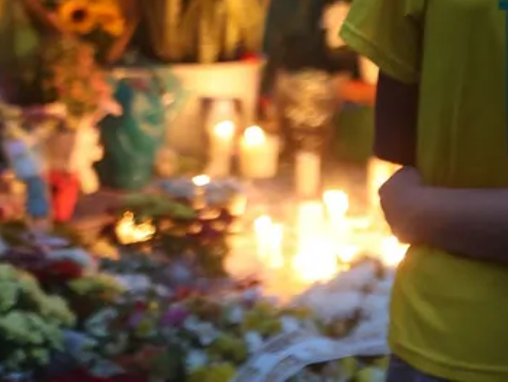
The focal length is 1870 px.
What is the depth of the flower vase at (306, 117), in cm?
699.2
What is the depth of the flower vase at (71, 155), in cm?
612.9
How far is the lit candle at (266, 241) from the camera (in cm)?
547.7
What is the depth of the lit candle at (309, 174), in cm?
648.8
